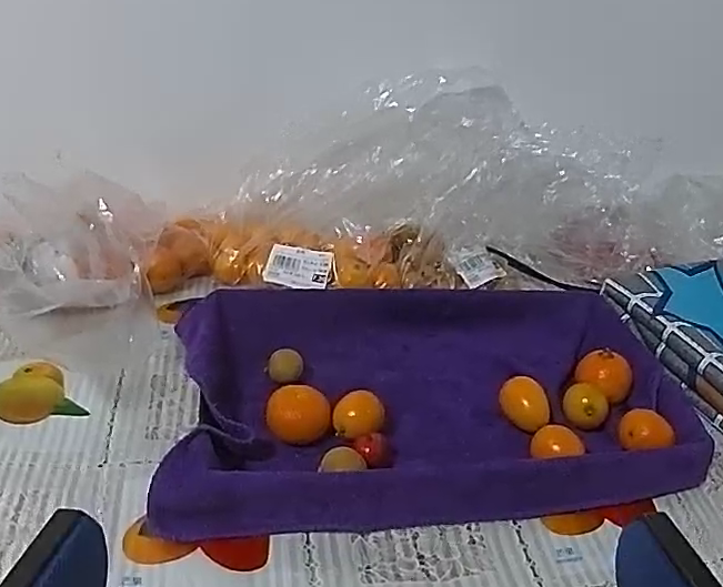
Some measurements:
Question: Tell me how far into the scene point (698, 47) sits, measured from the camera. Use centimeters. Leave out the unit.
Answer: 66.7

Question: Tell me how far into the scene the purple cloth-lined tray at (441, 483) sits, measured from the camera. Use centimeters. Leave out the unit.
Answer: 36.8

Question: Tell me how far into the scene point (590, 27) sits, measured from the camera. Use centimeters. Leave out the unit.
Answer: 64.5

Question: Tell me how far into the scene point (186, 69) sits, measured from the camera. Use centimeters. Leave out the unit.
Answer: 60.5

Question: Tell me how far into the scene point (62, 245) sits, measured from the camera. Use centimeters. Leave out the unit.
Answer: 44.9

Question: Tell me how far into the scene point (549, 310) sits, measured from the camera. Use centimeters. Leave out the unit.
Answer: 56.1

